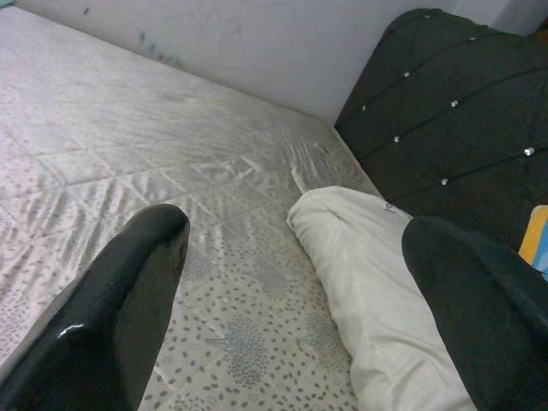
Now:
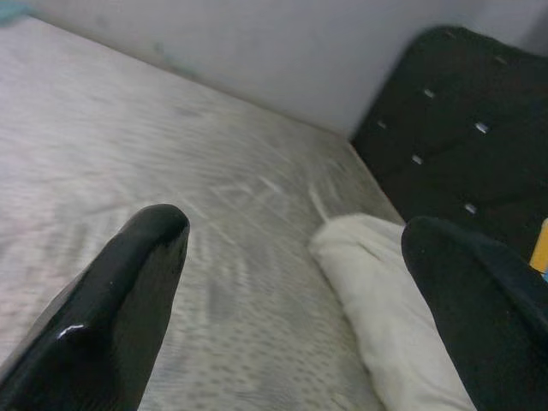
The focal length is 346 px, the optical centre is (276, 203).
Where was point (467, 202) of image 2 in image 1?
[440, 175]
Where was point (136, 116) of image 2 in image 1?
[119, 100]
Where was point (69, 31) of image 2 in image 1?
[55, 21]
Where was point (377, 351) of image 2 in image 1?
[341, 303]
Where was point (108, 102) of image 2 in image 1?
[92, 86]
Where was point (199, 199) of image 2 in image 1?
[178, 174]
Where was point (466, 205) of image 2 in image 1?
[439, 179]
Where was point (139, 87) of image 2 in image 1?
[123, 74]
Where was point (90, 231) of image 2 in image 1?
[71, 199]
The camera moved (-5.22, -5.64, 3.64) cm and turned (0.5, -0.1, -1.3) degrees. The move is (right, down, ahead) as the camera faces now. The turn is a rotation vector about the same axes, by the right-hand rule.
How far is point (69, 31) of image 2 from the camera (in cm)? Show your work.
Match in image 1: (55, 21)
Lens distortion: small
Without the rotation = (55, 21) rotated by (-0.5, 0.1, 1.3) degrees = (61, 20)
Disparity in y = 20 - 31 = -11 px
Pixels from centre = 20 - 203 = -183 px
Depth = (focal length * move down - pixels from centre * move ahead) / disparity = (346 * (-5.64) - (-183) * 3.64) / (-11) = (-1951.44 - (-666.12)) / (-11) = -1285.32 / (-11) = 116.8 cm
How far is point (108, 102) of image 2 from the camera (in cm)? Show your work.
Match in image 1: (92, 86)
Lens distortion: small
Without the rotation = (92, 86) rotated by (-0.5, 0.1, 1.3) degrees = (96, 85)
Disparity in y = 85 - 102 = -17 px
Pixels from centre = 85 - 203 = -118 px
Depth = (focal length * move down - pixels from centre * move ahead) / disparity = (346 * (-5.64) - (-118) * 3.64) / (-17) = (-1951.44 - (-429.52)) / (-17) = -1521.92 / (-17) = 89.5 cm
